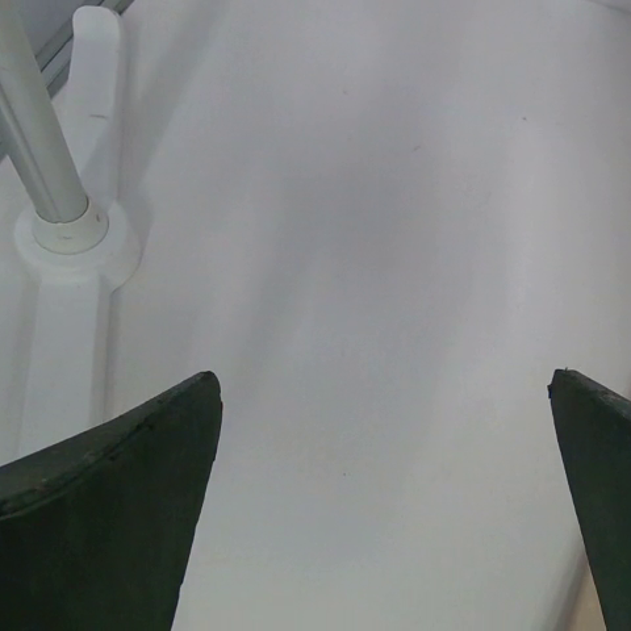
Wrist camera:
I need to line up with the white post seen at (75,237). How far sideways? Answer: 16.5cm to the left, approximately.
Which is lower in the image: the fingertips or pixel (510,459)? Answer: In the image, pixel (510,459) appears lower than the fingertips.
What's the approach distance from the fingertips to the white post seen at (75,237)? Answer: Roughly 14.0cm.
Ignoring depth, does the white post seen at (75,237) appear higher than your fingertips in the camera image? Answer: Yes.
